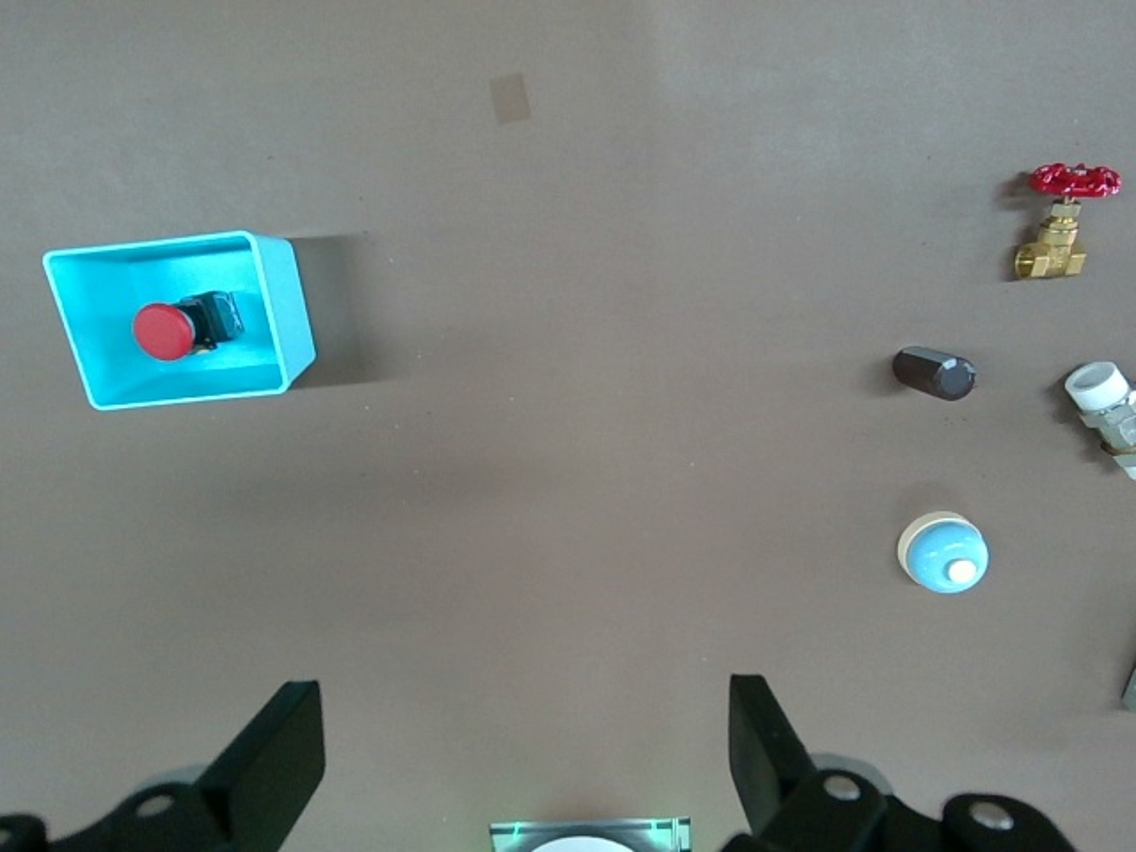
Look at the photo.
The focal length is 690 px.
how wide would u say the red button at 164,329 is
Around 40 mm across.
